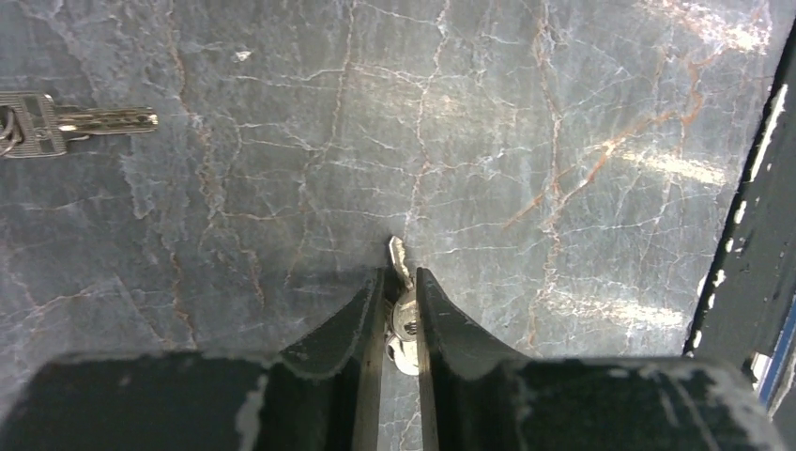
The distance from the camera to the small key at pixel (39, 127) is 115 mm.
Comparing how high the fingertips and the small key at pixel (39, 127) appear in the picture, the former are lower.
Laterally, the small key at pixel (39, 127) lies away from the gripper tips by 102 mm to the left.
